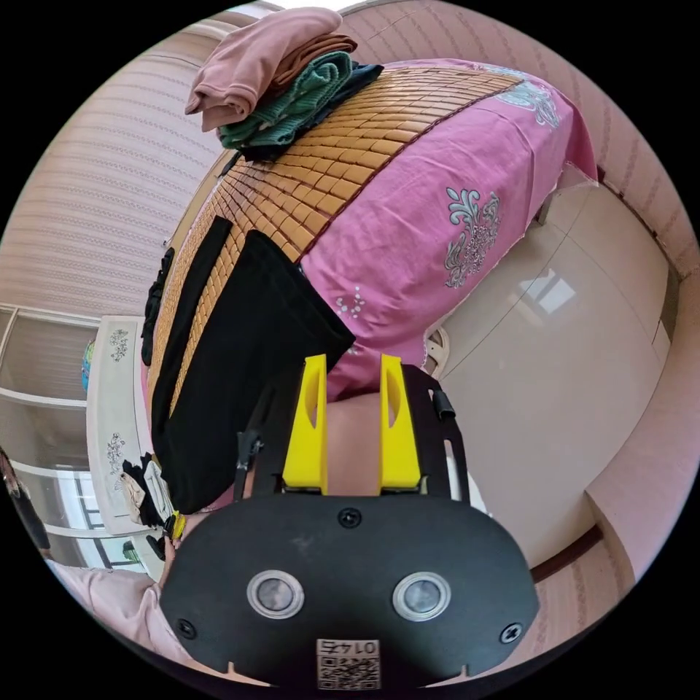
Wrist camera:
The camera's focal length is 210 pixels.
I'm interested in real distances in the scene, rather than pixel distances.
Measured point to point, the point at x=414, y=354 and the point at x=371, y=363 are 8 cm apart.
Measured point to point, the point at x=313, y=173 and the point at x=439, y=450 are 32 cm apart.
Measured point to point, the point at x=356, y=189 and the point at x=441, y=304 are 15 cm apart.
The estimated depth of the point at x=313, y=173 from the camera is 20 cm.
